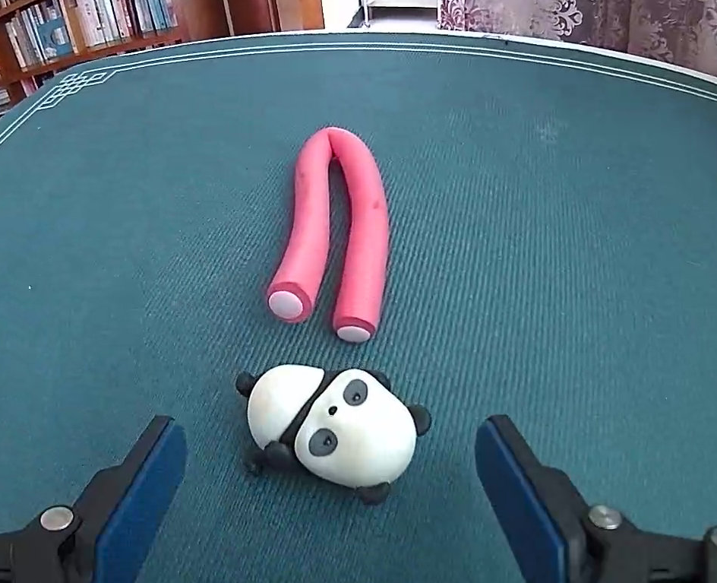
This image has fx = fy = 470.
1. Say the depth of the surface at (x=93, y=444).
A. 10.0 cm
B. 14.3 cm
B.
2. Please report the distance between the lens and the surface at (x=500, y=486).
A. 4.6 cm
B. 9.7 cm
B.
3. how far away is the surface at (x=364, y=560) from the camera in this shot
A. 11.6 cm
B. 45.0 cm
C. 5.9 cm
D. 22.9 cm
A.
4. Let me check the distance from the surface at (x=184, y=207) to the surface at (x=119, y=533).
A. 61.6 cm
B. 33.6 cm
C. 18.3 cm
C.
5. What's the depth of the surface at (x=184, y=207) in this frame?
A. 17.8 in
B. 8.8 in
B.
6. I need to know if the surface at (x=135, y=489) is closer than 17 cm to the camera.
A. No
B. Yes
B.
